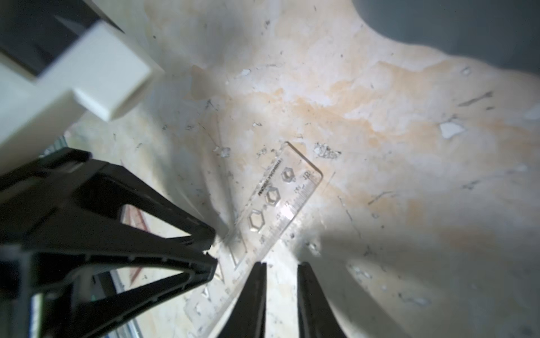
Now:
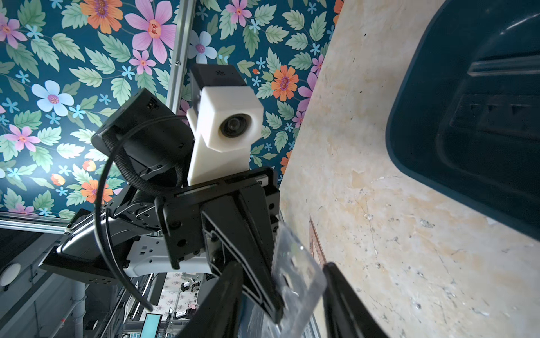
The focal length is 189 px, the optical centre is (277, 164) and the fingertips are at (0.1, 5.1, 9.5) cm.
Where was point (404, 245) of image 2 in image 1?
[285, 196]
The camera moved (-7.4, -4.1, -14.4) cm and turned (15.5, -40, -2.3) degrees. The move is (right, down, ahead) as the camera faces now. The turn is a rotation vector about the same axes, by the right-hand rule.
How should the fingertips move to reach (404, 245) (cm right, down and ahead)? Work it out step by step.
Same point in image 1: (285, 196)
Lens distortion: small
Corrected for the turn = (285, 196) rotated by (-15.5, 40, 2.3) degrees = (459, 283)
Disparity in x = 459 - 404 = 55 px
Pixels from centre = 459 - 277 = 182 px
Depth = (focal length × move right - pixels from centre × move ahead) / disparity = (189 × (-7.4) - 182 × (-14.4)) / 55 = (-1398.6 - (-2620.8)) / 55 = 1222.2 / 55 = 22.2 cm
Right of the camera ≈ 14.9 cm
Down from the camera ≈ 8.8 cm
Offset = (right, down, depth) - fingertips = (14.9, 8.8, 22.2) - (0.1, 5.1, 9.5) = (14.8, 3.7, 12.7) cm
Would closing now pinch that exact spot? no
